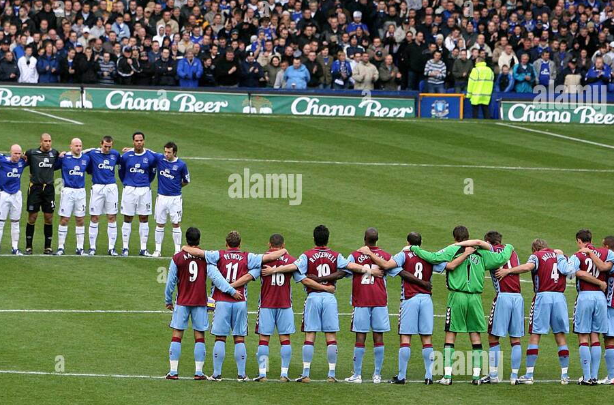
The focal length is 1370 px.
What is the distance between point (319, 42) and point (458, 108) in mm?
5179

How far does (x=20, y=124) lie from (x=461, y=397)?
2385 centimetres

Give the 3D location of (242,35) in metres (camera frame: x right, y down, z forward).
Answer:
(-2.11, -5.49, 45.18)

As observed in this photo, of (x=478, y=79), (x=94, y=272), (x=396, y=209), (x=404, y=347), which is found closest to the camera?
(x=404, y=347)

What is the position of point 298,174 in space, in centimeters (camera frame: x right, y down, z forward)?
(-23, -72, 3480)

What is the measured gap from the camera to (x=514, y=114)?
44073 mm

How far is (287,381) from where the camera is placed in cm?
1868

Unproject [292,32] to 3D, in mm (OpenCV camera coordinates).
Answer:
(-492, -5558, 44889)

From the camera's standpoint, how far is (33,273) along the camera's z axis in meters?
25.4

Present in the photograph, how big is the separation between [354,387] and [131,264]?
9288 mm

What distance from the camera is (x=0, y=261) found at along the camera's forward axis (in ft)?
86.7

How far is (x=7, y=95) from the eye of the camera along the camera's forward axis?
41999mm

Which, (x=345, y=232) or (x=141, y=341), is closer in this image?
(x=141, y=341)

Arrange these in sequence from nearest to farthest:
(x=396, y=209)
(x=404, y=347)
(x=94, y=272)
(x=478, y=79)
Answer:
(x=404, y=347)
(x=94, y=272)
(x=396, y=209)
(x=478, y=79)

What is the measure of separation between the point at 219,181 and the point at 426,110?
12.1 meters

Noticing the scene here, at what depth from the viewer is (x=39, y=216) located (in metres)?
32.0

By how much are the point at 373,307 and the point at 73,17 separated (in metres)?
27.7

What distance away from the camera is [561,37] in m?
46.3

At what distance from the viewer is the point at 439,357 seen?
67.9ft

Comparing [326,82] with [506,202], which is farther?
[326,82]

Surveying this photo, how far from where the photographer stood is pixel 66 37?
43105mm

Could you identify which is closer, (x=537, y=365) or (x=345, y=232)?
(x=537, y=365)

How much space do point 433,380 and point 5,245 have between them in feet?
39.6
